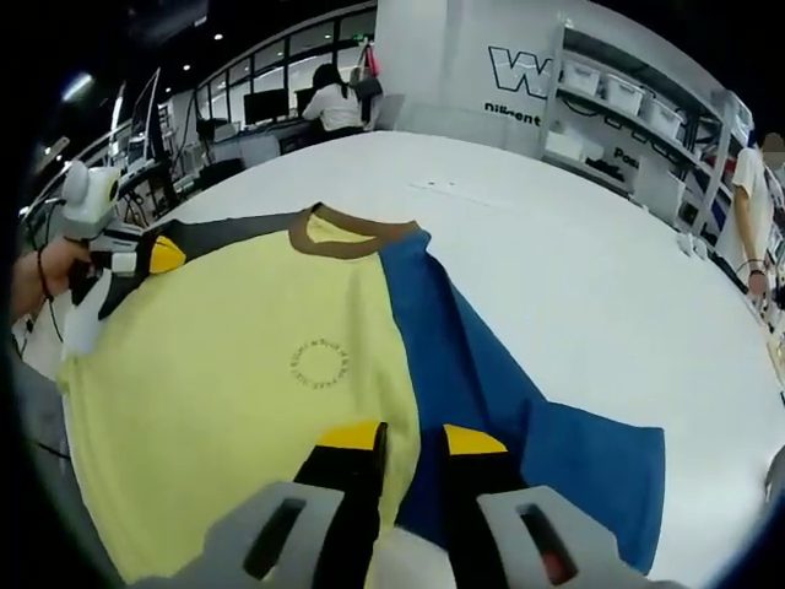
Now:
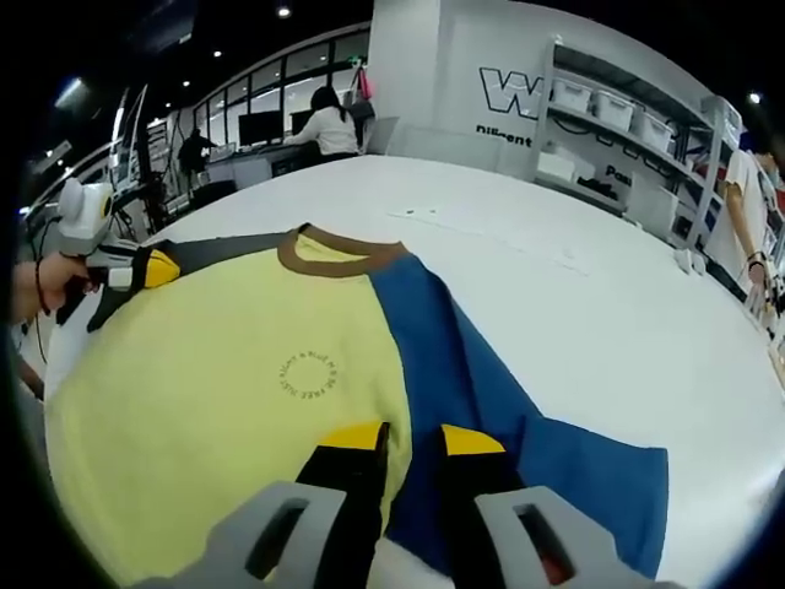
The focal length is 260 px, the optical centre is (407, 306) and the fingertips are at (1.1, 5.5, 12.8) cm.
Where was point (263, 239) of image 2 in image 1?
[274, 220]
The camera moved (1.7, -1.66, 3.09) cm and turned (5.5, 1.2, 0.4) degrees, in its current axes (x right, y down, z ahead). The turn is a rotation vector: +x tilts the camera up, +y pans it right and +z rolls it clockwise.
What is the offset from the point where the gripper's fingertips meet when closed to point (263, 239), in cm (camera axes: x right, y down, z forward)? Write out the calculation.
In image 1: (274, 220)
Lens distortion: too large to triangulate
Depth ~ 26.8 cm
Right of the camera ~ -17.3 cm
Down from the camera ~ -8.0 cm
Offset = (right, down, depth) - fingertips = (-17.3, -8.0, 26.8) - (1.1, 5.5, 12.8) = (-18.4, -13.5, 14.0) cm
Between the fingers? no
